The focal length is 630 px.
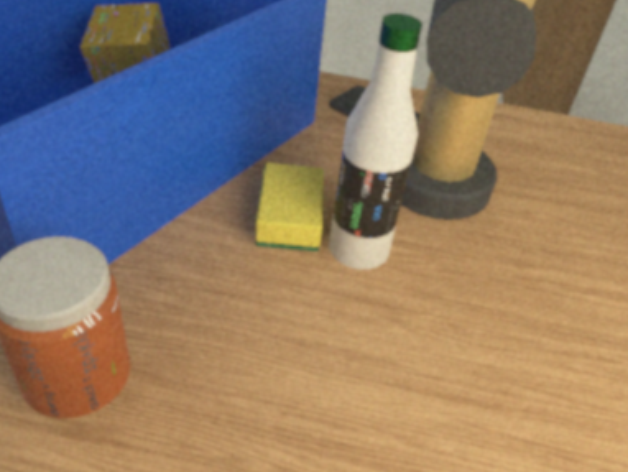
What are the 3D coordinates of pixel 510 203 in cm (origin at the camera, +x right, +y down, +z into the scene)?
(21.7, -3.6, 69.1)

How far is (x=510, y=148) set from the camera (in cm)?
77.2

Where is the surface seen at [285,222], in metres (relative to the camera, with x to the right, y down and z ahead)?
(-0.027, -0.012, 0.585)

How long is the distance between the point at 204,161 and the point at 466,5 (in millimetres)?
282

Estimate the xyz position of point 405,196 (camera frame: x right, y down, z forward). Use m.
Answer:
(0.096, -0.041, 0.655)

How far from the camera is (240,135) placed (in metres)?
0.654

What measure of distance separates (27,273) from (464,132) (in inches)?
16.20

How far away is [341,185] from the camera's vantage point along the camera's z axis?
1.809 feet

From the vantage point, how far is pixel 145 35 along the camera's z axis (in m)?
0.690

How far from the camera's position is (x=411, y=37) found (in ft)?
1.493

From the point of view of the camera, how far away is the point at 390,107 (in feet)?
1.604

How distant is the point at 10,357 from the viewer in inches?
16.25

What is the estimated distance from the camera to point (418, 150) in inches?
25.69

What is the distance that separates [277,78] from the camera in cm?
66.1

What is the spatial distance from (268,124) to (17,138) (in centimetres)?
30.9
